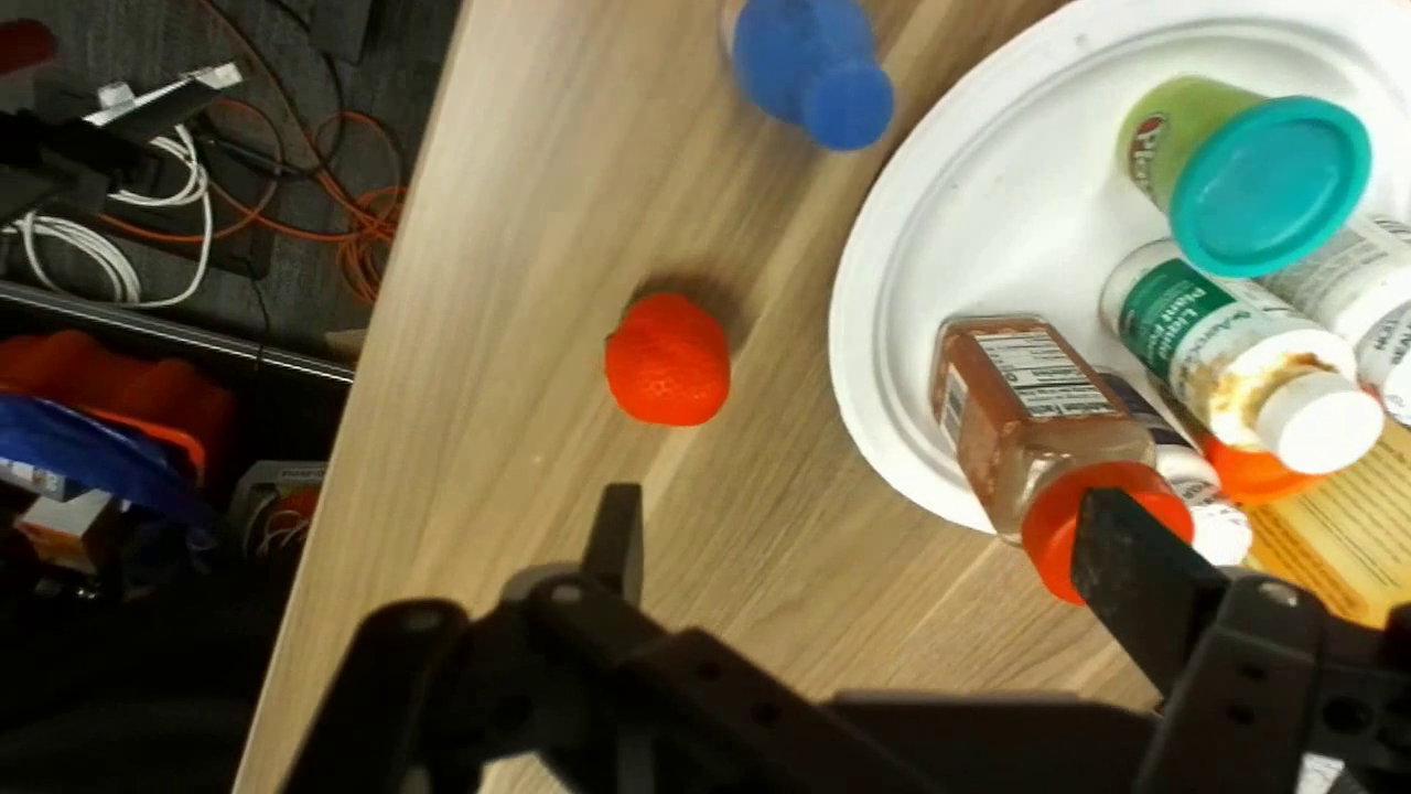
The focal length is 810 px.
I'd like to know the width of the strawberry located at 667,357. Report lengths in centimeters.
I'd put it at 4 centimeters.
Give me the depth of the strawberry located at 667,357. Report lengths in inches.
Roughly 10 inches.
